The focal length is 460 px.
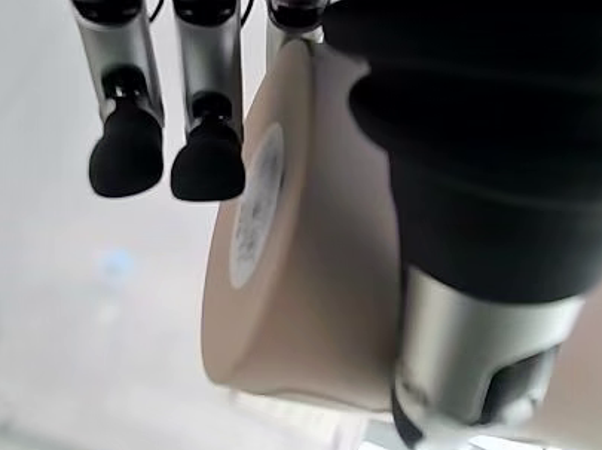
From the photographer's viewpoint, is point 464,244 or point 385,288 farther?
point 385,288

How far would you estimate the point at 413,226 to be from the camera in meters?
0.073

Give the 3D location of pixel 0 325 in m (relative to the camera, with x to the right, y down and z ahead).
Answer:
(-0.461, 0.154, 0.700)

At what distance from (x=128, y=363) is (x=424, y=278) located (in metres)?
0.801

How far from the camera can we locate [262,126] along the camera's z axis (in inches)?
4.93

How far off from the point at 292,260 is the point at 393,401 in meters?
0.041

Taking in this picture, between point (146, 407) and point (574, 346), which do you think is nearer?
point (574, 346)

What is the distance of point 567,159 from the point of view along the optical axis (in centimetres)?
5.5

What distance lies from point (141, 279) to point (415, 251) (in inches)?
31.62

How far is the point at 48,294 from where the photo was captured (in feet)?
2.423

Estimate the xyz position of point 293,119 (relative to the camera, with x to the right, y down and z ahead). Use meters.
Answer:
(-0.002, -0.023, 0.099)

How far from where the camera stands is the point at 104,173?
0.343 ft

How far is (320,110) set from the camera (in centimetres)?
9.2

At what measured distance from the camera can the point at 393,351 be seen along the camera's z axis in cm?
9.6

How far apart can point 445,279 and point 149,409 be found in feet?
2.689

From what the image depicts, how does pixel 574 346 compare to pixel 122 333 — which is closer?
pixel 574 346

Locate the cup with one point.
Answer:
(301, 276)

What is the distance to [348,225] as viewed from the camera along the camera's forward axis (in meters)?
0.090
